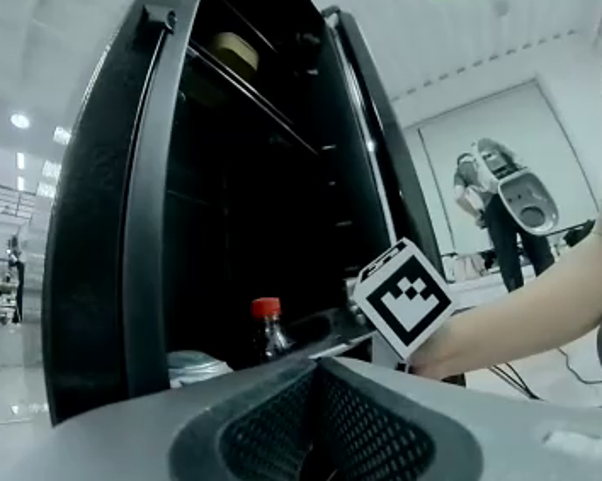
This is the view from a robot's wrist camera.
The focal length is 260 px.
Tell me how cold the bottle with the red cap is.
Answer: I can't tell how cold the bottle is from a photo.
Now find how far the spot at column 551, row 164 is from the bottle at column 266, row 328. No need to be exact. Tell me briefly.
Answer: I get 3.7 metres.
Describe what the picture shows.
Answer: A wide-angle view from a gripper shows an open dark cabinet with a few items inside, an arm and a cube with a black-and-white marker in front, and a bright room behind.
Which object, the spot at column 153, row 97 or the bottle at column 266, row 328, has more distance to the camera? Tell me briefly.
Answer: The bottle at column 266, row 328.
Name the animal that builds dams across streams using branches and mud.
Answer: Beavers build dams across streams using branches and mud.
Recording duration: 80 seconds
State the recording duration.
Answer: 80 seconds
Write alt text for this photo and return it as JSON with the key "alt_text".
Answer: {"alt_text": "Gripper's view of an open black cabinet in a bright white room, with a patterned marker cube in front"}
